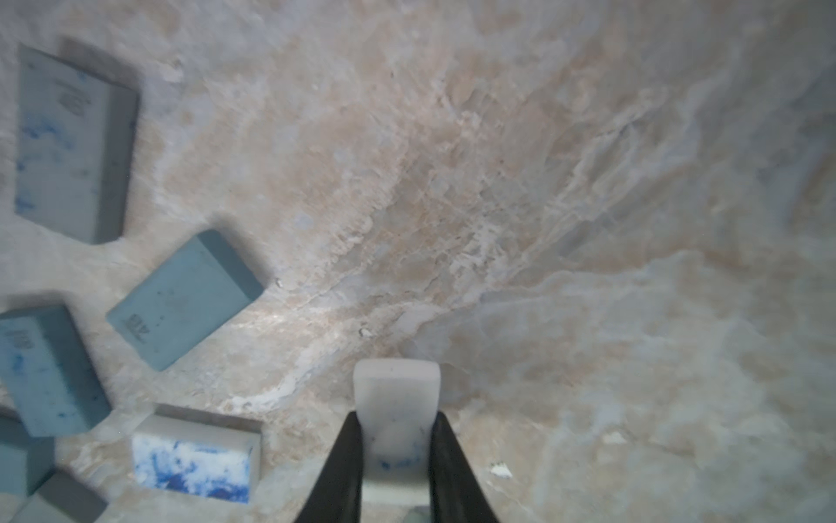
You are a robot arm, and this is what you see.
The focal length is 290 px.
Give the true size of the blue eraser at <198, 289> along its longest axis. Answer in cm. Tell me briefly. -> Estimated 4.5 cm.
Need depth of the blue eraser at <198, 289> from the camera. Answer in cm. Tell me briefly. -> The blue eraser at <198, 289> sits about 9.0 cm away.
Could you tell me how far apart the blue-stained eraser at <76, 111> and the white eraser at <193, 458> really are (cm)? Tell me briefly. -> approx 10.9 cm
